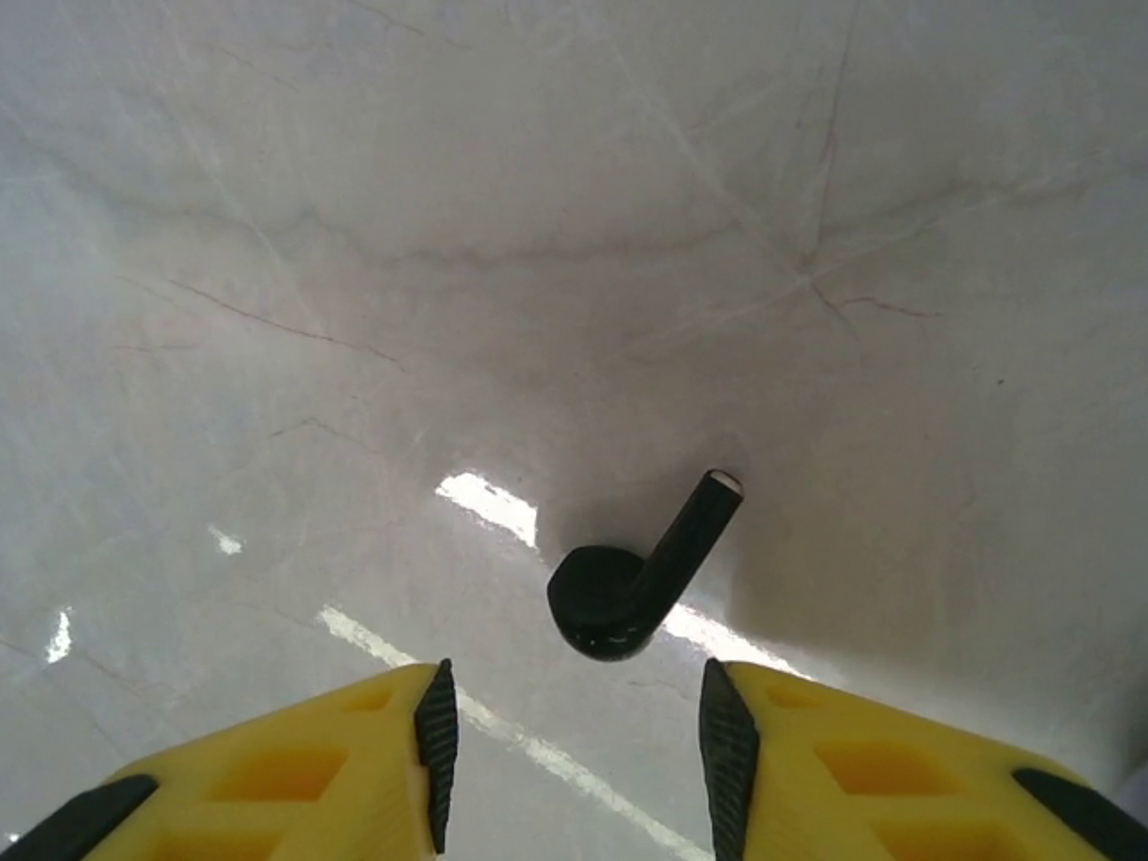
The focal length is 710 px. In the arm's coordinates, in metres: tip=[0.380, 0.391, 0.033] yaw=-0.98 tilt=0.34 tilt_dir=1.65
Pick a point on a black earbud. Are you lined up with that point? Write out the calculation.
Black earbud: at (635, 580)
Where the gripper would land: (592, 664)
Error right in the image ≈ 0.006 m
Error up in the image ≈ 0.013 m
Image right, in the arm's axes = (cos(yaw), sin(yaw)) = (cos(-0.98), sin(-0.98)) = (0.557, -0.830)
Image up, in the arm's axes = (-sin(yaw), cos(yaw)) = (0.830, 0.557)
Move = error right × image right + error up × image up = 0.006 × (0.557, -0.830) + 0.013 × (0.830, 0.557) = (0.014, 0.002) m
Target = tip + move = (0.380, 0.391) + (0.014, 0.002) = (0.394, 0.393) m
Distance to move = √(0.014² + 0.002²) = 0.014 m
Lined up (within 0.02 m)? 0.014 < 0.02, so yes
